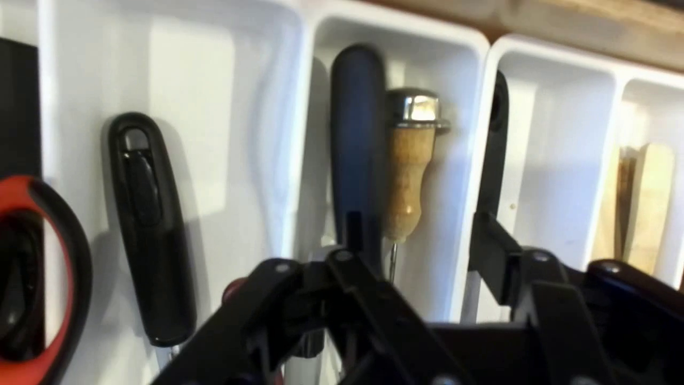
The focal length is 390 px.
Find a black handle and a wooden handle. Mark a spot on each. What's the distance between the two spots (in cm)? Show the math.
Black handle: pixel (355, 144), depth ≈ 17.5 cm
Wooden handle: pixel (409, 177), depth ≈ 20.1 cm
Gap across the image ≈ 3.1 cm
Depth gap = 20.1 − 17.5 = 2.6 cm
Distance = √(gap across the image² + depth gap²) = √(3.1² + 2.6²) = 4.0 cm
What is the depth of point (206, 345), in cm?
8.7
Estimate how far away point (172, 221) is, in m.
0.190
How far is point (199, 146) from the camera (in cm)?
20.7
